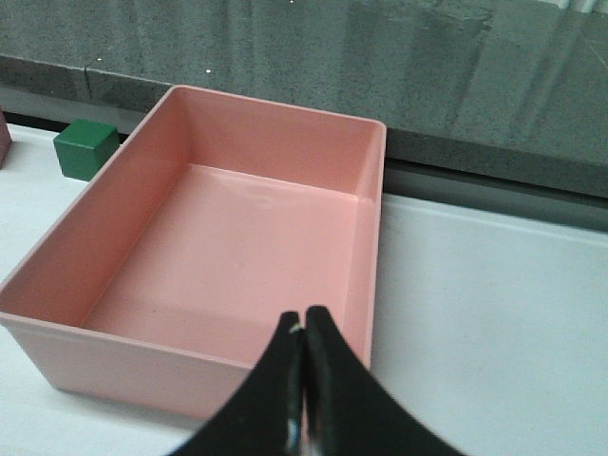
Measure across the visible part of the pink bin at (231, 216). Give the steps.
True size ≈ 24.0 cm
Edge pixels: (53, 226), (374, 285)
Size in the image = √((374 − 53)² + (285 − 226)²) = 326 px
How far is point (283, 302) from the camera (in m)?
0.44
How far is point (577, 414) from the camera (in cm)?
39.6
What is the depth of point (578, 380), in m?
0.42
